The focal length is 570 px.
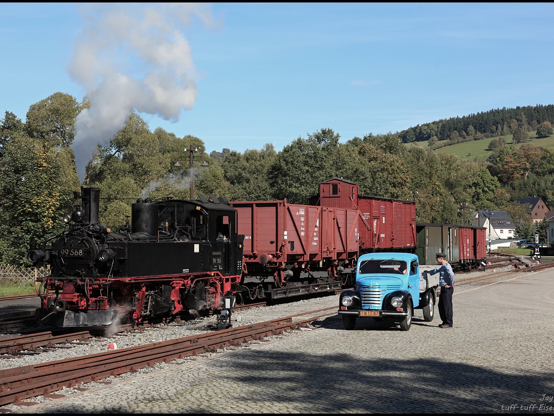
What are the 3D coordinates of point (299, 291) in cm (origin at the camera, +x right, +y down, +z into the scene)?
(86, 313, 2136)

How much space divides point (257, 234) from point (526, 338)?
9593mm

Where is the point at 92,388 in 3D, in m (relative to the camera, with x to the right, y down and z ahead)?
(-2.76, 2.70, 8.58)

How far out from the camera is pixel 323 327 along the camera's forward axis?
1474 centimetres

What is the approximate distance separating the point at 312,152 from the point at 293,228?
36.6 metres

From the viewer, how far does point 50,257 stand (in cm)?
1366

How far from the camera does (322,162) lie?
55.0m

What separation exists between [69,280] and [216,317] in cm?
418

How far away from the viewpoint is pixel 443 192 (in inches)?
3003

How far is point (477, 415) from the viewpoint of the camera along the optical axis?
23.7 ft

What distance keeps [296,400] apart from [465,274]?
102ft

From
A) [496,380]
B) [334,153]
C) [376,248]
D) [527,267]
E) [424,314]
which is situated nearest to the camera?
[496,380]

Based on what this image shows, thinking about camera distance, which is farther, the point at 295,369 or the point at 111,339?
the point at 111,339

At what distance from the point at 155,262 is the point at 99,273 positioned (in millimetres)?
1378

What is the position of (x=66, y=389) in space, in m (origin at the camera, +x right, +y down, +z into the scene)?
(-3.13, 2.68, 8.49)

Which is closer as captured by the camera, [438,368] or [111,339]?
[438,368]

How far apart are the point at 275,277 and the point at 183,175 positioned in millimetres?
50929

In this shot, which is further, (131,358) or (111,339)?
(111,339)

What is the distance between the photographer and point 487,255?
2078 inches

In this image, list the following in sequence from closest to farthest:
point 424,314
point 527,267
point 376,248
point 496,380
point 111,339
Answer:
point 496,380, point 111,339, point 424,314, point 376,248, point 527,267

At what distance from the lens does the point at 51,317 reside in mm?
12874

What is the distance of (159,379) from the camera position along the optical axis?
29.9 feet

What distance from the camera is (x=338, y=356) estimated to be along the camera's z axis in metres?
11.0
